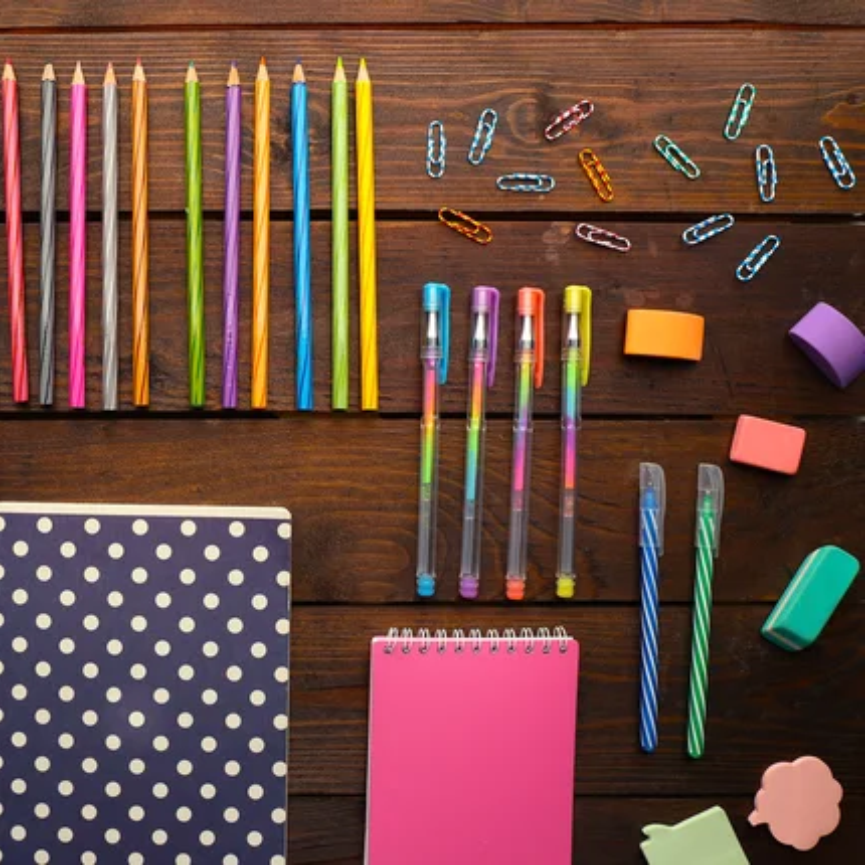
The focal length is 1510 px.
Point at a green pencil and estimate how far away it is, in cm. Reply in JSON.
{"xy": [340, 238], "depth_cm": 76.9}
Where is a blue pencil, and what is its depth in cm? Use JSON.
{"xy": [300, 240], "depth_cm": 76.7}
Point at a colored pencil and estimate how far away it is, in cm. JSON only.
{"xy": [260, 236], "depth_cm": 76.9}
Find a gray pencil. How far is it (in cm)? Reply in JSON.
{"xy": [107, 242], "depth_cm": 77.0}
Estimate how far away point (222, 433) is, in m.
0.782
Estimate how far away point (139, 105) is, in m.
0.767
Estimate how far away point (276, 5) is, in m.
0.774
